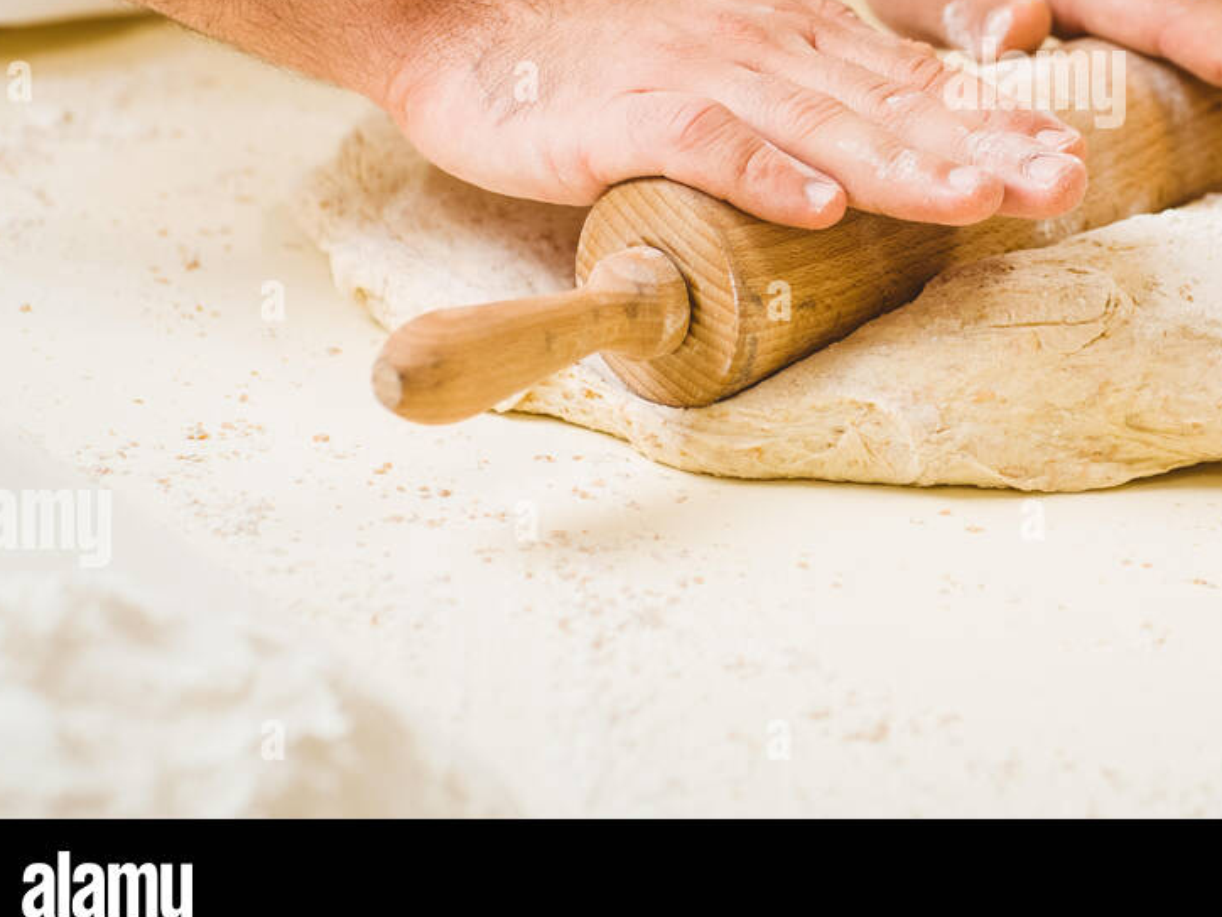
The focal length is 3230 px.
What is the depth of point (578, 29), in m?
0.882
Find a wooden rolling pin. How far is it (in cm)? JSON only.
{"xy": [846, 274], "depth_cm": 86.4}
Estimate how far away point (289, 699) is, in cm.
74.0
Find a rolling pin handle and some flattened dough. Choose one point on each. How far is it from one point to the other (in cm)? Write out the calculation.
Rolling pin handle: at (530, 338), depth: about 79.0 cm
Flattened dough: at (1000, 338), depth: about 85.7 cm
Gap in the image plane: about 11.4 cm
Depth gap = 85.7 - 79.0 = 6.7 cm
Straight-line distance = sqrt(gap in the image plane^2 + depth gap^2) = sqrt(11.4^2 + 6.7^2) = 13.2 cm
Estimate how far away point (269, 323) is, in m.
0.928
